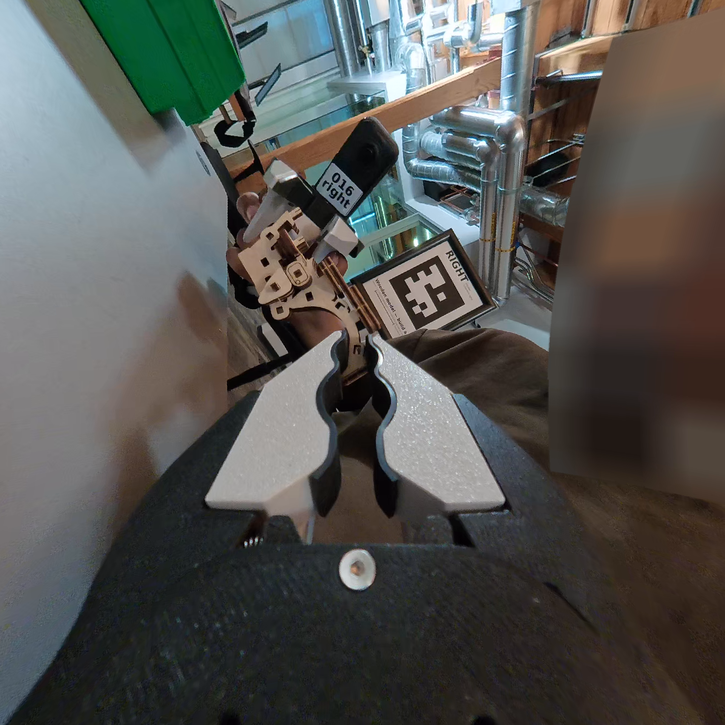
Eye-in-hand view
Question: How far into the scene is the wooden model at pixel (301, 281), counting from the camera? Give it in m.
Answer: 0.147 m

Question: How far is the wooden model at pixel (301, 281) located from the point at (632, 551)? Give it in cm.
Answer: 28.4 cm

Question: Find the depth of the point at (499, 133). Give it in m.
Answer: 2.209 m

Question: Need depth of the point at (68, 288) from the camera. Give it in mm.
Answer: 113 mm

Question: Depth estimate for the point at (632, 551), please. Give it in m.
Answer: 0.212 m

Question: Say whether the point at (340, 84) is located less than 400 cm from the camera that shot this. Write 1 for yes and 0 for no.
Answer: 0

